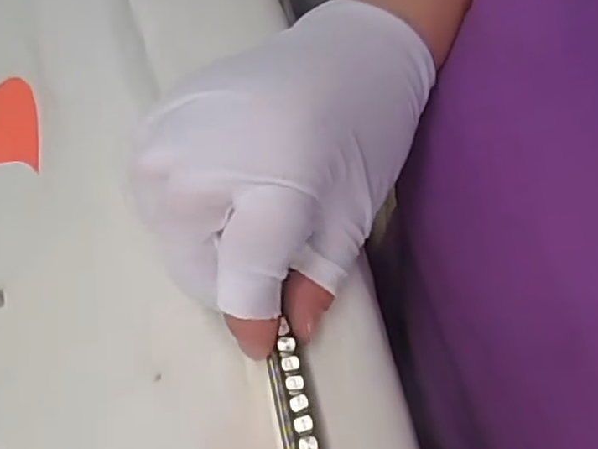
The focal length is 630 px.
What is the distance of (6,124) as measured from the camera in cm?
26.1

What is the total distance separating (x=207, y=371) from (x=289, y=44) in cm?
12.4

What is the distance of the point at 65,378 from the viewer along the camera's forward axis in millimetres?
230

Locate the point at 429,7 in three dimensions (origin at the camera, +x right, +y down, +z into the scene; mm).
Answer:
(54, -90, 252)

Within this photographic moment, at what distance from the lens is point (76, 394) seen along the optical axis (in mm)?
229

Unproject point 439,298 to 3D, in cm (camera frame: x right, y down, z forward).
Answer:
(5.9, 2.9, 28.0)

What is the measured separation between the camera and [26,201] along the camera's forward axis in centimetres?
24.9

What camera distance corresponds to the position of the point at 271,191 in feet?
0.615

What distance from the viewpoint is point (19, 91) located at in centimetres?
26.5

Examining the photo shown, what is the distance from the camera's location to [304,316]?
22.1 cm

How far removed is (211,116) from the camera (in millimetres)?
201

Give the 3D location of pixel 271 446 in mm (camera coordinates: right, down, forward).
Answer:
(-10, 71, 223)

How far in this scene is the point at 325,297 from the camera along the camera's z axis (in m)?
0.224
